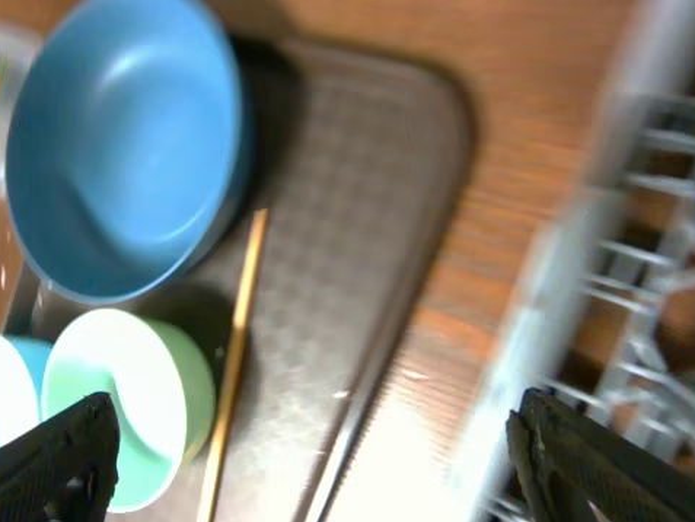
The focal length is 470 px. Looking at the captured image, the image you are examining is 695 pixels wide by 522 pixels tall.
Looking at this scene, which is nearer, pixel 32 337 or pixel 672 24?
pixel 672 24

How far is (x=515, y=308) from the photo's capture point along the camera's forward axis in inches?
9.64

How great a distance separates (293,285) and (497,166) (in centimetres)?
13.2

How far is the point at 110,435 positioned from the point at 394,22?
0.860ft

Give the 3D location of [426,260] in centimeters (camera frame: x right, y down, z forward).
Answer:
(4.2, 0.0, 26.0)

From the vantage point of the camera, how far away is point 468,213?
0.836 ft

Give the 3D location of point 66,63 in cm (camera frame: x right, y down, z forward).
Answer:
(-19.9, -14.0, 31.6)

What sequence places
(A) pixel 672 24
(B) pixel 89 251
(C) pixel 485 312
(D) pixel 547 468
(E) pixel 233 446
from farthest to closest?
(B) pixel 89 251 > (E) pixel 233 446 > (C) pixel 485 312 > (A) pixel 672 24 > (D) pixel 547 468

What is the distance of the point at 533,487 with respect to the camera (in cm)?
9.4

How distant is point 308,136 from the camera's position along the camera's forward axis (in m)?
0.29

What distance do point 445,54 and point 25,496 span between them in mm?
267

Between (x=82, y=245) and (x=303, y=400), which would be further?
(x=82, y=245)

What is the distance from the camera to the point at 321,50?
0.27 metres

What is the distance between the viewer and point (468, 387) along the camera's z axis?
251 millimetres

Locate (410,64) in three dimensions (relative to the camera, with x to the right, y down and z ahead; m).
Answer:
(0.033, -0.104, 0.254)

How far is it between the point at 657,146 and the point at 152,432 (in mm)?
332

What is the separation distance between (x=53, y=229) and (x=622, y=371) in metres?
0.36

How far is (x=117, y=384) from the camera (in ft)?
1.08

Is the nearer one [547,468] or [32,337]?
[547,468]

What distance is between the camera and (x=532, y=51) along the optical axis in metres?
0.25

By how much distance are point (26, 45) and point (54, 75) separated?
0.350 feet

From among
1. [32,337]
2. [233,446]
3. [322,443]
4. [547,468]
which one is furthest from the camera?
[32,337]

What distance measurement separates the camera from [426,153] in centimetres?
26.2
